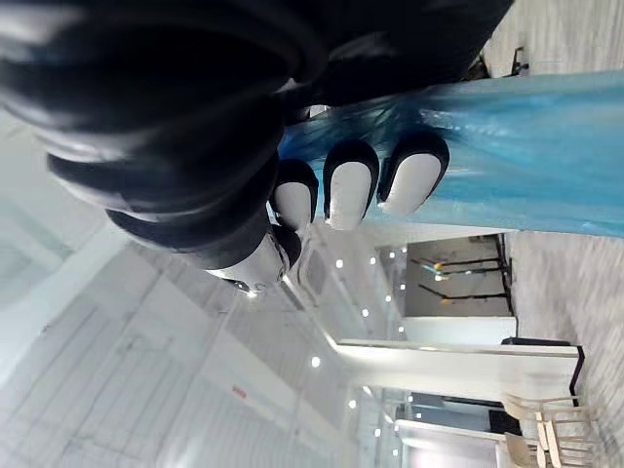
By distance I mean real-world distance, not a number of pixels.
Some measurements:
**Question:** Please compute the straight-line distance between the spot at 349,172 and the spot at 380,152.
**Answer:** about 0.6 inches

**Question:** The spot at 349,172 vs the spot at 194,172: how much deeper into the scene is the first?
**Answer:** about 1.9 inches

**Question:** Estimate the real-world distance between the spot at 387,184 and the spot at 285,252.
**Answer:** about 1.9 inches

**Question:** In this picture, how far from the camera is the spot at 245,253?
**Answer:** about 3.7 inches

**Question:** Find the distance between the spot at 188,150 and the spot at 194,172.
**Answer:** about 0.2 inches

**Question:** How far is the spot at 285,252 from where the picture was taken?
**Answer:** about 4.8 inches

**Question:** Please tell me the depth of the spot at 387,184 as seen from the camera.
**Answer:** about 4.5 inches

